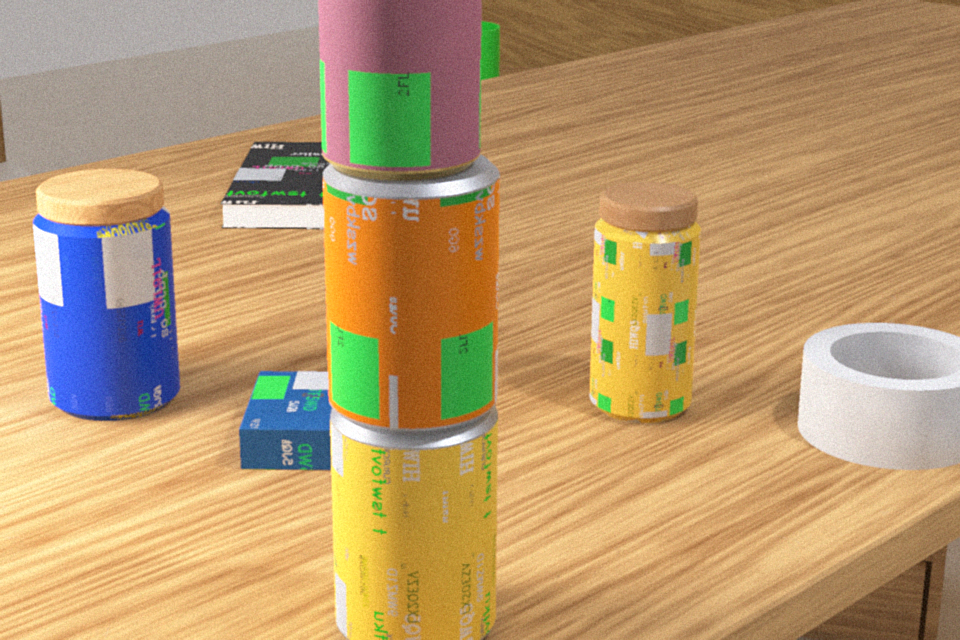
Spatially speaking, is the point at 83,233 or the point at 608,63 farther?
the point at 608,63

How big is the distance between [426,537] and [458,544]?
1.6cm

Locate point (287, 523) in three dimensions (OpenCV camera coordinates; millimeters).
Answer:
(-100, 105, 889)

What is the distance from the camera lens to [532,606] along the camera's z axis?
81.1 cm

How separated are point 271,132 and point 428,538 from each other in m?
0.979

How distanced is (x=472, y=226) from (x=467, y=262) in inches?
0.60

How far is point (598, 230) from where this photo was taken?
3.245 feet

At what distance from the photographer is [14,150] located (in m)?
5.121

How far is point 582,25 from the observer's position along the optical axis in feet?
18.951

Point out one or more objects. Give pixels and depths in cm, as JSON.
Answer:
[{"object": "jar", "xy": [644, 301], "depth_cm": 98.0}]

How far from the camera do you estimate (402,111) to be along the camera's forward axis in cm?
68.0

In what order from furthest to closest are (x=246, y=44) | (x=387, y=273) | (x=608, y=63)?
(x=246, y=44) > (x=608, y=63) > (x=387, y=273)

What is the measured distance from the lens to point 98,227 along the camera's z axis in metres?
0.968

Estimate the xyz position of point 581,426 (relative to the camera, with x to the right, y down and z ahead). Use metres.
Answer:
(0.060, 0.063, 1.008)

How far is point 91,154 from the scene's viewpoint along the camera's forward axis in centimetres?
508.4

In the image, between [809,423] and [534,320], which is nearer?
[809,423]

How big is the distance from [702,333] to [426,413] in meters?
0.469

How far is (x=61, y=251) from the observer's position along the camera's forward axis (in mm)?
971
